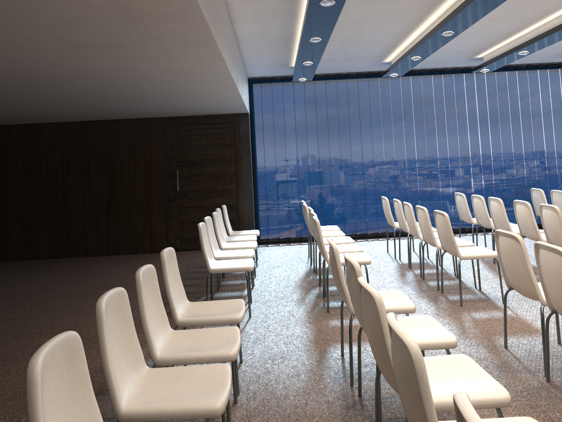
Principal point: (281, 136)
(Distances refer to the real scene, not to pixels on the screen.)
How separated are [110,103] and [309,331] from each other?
4.35 meters

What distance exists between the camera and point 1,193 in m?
8.71

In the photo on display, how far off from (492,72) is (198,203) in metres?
6.09

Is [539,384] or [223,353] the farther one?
[539,384]

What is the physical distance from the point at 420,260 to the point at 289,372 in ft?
9.86

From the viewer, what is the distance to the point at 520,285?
328 centimetres

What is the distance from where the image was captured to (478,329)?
3.99 meters

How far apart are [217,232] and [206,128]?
3273 millimetres

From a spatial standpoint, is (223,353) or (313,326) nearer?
(223,353)

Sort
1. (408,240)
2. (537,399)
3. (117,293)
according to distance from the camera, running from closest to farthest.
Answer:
(117,293) → (537,399) → (408,240)

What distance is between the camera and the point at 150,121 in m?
8.83

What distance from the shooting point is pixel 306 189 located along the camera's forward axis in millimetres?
9035

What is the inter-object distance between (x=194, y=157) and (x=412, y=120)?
164 inches

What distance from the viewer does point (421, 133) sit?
914cm

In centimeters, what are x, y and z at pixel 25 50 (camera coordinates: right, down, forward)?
(-204, -69, 385)

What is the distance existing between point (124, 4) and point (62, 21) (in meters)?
0.57

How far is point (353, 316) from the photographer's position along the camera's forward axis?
3.14 meters

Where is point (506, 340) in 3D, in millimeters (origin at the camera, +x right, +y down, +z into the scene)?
(1668, 1507, 3561)

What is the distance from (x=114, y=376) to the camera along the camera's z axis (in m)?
2.02

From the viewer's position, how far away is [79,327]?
460 centimetres

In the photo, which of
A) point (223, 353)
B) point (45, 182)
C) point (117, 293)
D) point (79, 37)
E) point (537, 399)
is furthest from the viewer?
point (45, 182)

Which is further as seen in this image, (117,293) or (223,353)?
(223,353)

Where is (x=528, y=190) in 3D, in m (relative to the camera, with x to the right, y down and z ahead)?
(4.67, 1.01, 9.07)
